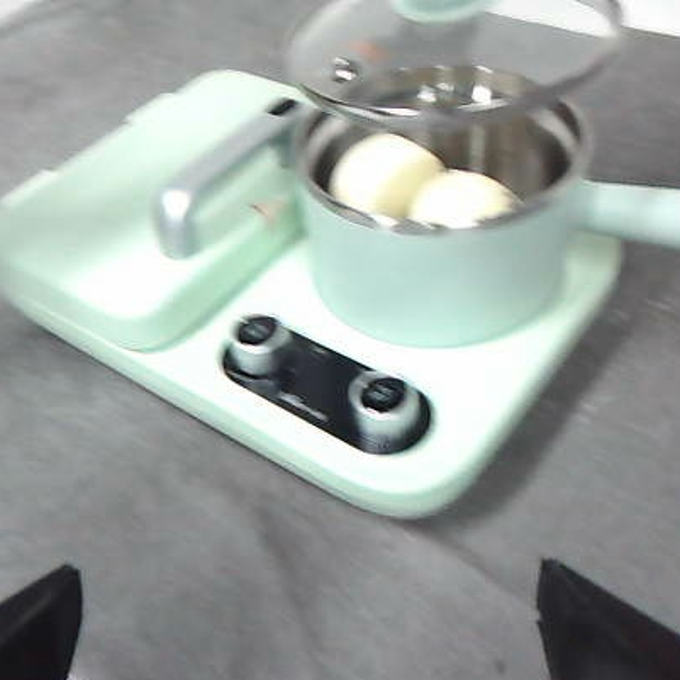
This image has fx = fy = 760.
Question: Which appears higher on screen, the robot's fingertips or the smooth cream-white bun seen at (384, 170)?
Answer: the smooth cream-white bun seen at (384, 170)

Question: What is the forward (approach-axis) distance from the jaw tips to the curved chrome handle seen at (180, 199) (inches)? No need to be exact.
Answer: 14 inches

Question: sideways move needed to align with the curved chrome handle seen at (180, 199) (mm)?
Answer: left by 74 millimetres

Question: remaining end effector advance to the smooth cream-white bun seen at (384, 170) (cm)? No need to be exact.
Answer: 35 centimetres

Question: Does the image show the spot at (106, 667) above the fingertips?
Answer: no

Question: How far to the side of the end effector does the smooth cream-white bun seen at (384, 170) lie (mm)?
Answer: right by 42 millimetres

